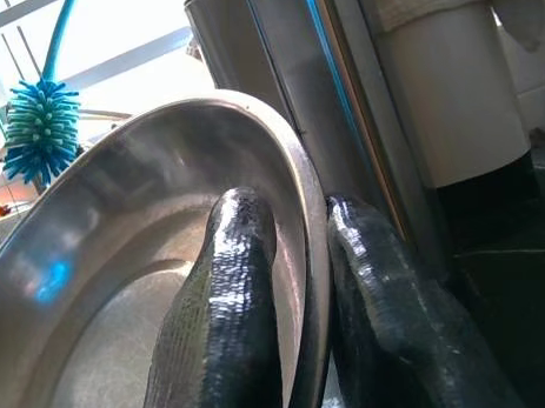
Compute the depth of point (387, 265) in camera coordinates.
Options: 0.044 m | 0.072 m
0.072 m
Estimate how far from the lens point (74, 396) is.
Options: 0.090 m | 0.176 m
0.176 m
is point (18, 102) behind point (159, 87) depth-wise
Options: Yes | No
No
dist point (387, 265) to point (413, 316)?
0.010 m
